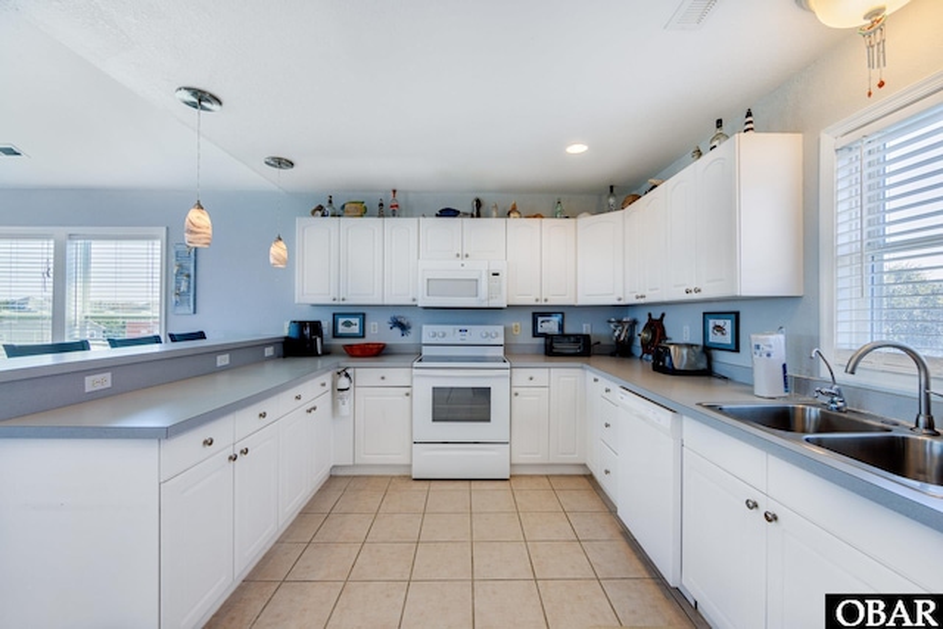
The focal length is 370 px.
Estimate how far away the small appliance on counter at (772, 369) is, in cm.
160.4
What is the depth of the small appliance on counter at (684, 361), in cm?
223.4
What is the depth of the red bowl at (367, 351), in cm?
324.2
